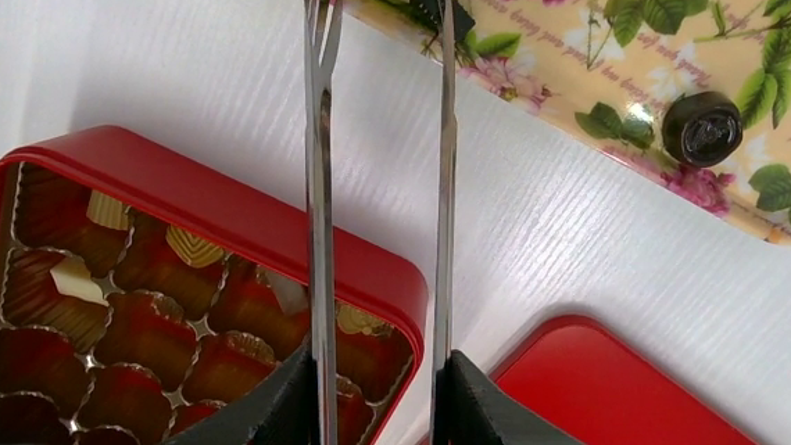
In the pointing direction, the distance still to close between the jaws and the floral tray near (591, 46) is 12.9 cm.
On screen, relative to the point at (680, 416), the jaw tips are higher.
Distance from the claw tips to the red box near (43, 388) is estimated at 20.8 cm.
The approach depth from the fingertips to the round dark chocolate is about 10.3 cm.
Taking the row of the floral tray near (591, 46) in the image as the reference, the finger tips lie below it.
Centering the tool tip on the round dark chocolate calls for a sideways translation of 12.3 cm right.
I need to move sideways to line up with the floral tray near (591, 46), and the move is 8.2 cm right.
